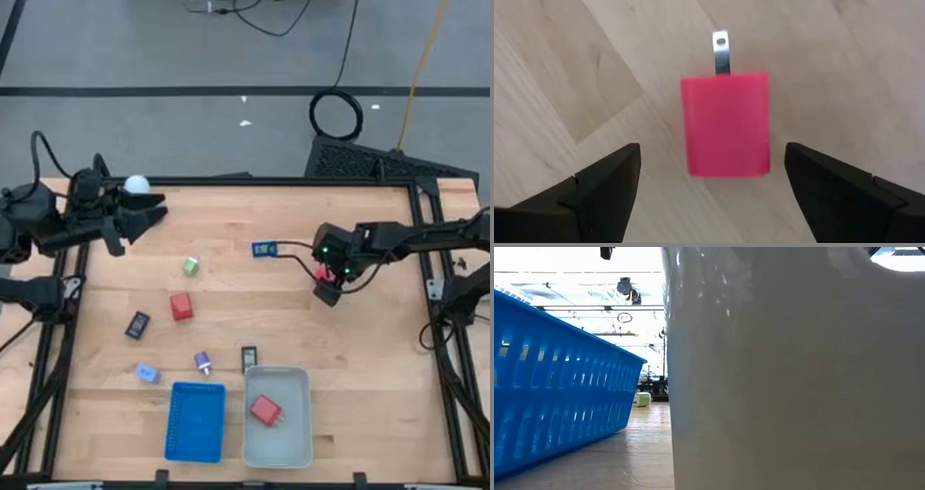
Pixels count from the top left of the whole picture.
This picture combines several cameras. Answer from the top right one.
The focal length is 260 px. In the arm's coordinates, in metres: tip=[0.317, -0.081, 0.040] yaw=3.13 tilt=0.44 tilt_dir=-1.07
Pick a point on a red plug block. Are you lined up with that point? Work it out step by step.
Red plug block: pixel (726, 125)
Where the gripper would land: (712, 152)
Offset right in the picture ~ 0.007 m
Offset up in the picture ~ 0.011 m
Picture right, in the arm's axes = (cos(yaw), sin(yaw)) = (cos(3.13), sin(3.13)) = (-1.000, 0.012)
Picture up, in the arm's axes = (-sin(yaw), cos(yaw)) = (-0.012, -1.000)
Move = offset right * picture right + offset up * picture up = 0.007 * (-1.000, 0.012) + 0.011 * (-0.012, -1.000) = (-0.007, -0.011) m
Target = tip + move = (0.317, -0.081) + (-0.007, -0.011) = (0.310, -0.092) m
Distance to move = sqrt((-0.007)**2 + (-0.011)**2) = 0.013 m
Lined up (within 0.02 m)? 0.013 < 0.02, so yes
